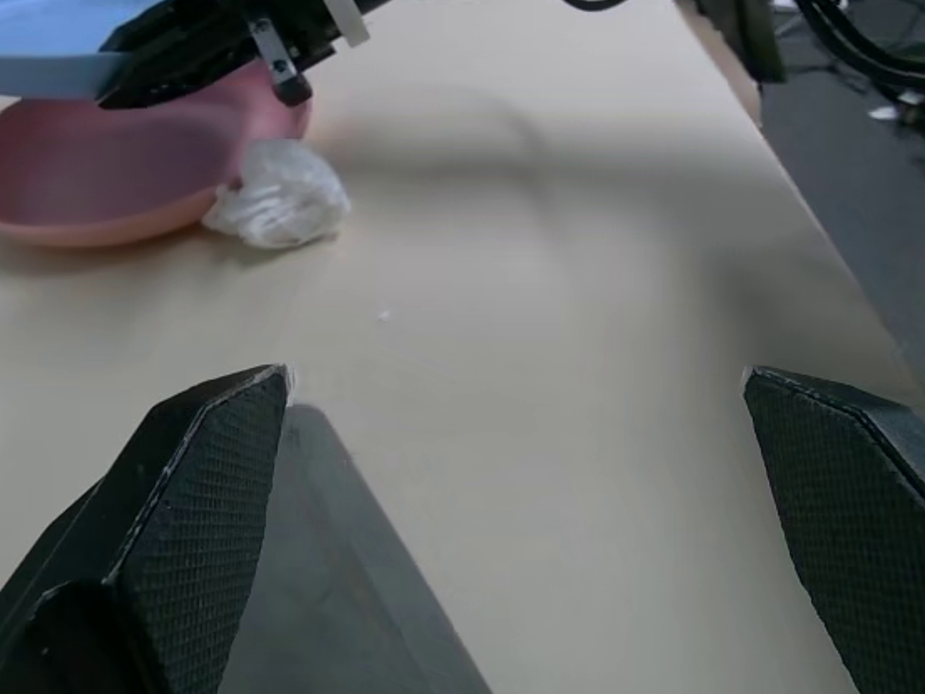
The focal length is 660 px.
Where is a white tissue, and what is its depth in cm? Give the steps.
Location: (291, 201)
Edges: (253, 244), (315, 155)
Apparent span = √((315 - 253)² + (244 - 155)²) = 108 px
True span ≈ 5.1 cm
Depth = focal length × true span / apparent span = 660 × 5.1 / 108 = 31.2 cm
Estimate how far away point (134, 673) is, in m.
0.059
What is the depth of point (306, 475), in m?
0.223
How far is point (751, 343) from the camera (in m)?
0.245
